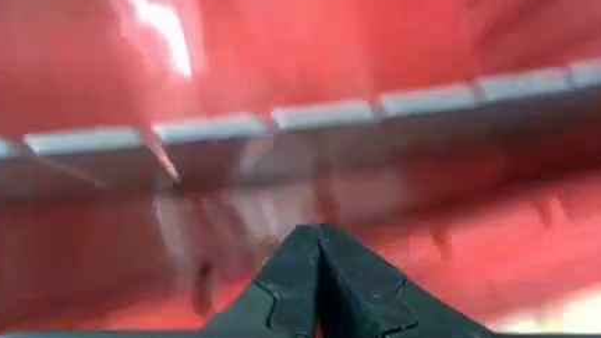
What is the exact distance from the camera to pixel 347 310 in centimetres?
7.5

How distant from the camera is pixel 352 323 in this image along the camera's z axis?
73 mm

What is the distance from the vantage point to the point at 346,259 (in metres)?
0.083

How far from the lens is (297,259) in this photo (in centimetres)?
8.2

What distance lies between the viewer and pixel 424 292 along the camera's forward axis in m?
0.070

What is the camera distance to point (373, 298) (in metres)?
0.068

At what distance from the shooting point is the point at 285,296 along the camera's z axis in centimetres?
6.7

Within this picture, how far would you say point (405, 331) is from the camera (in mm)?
59
